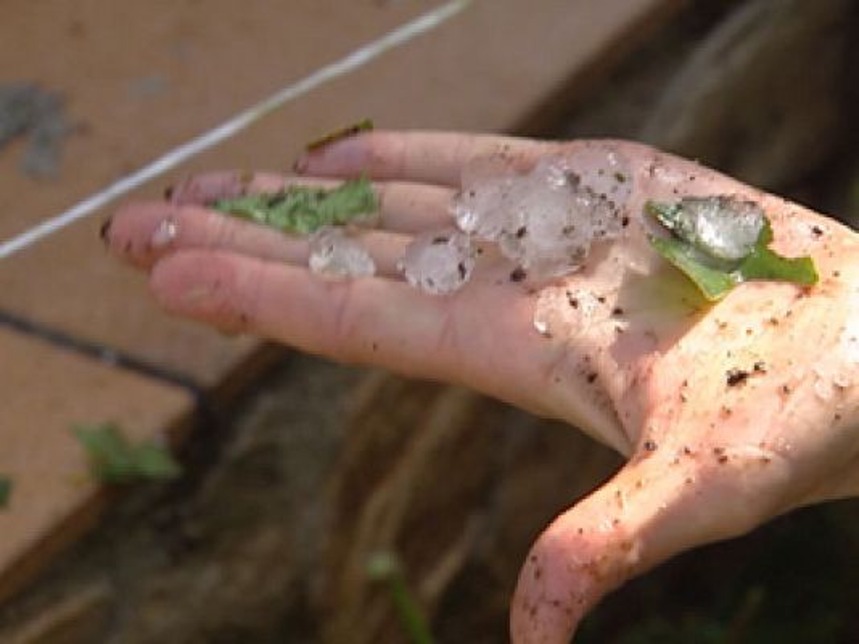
Who is nearer to the camera, the spot at pixel <689, 226> or the spot at pixel <343, 443>? -> the spot at pixel <689, 226>
I want to know how far the torn leaf fragment located at <724, 245> is from the camera. Give it in inches. -> 21.8in
Is the spot at pixel <750, 474> farther from the camera than the spot at pixel <550, 263>? -> no
Could you tell me how far apart the torn leaf fragment located at <724, 245> and the melting ice pellet located at <438, 261> really are, in inches? -> 2.7in
how far between the spot at pixel <689, 226> and the spot at pixel <550, 263>
Give it in inches. -> 1.3in
What's the camera's distance to the melting ice pellet located at <438, 261>, in inches? -> 22.4in
Could you tell me how far apart the spot at pixel <343, 443> and the spot at pixel <750, 474> really are, in inches? -> 7.3in
